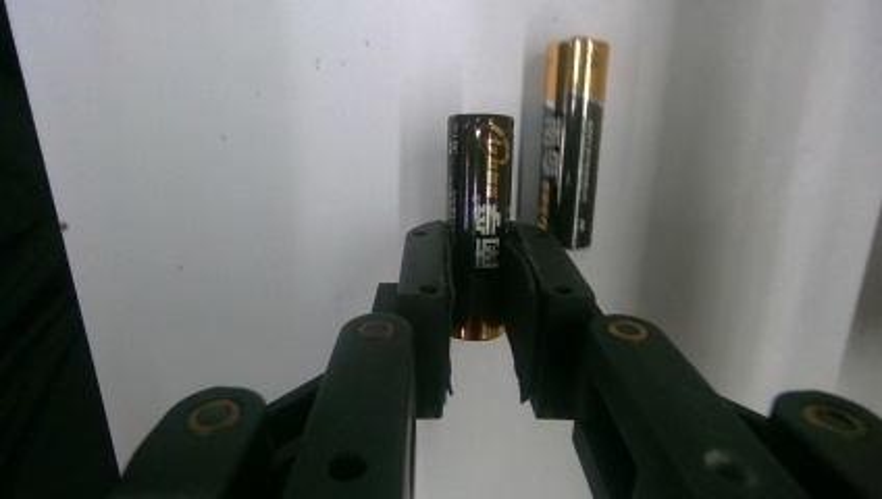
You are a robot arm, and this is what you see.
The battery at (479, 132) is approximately 12 millimeters in width.
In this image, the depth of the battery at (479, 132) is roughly 84 millimeters.
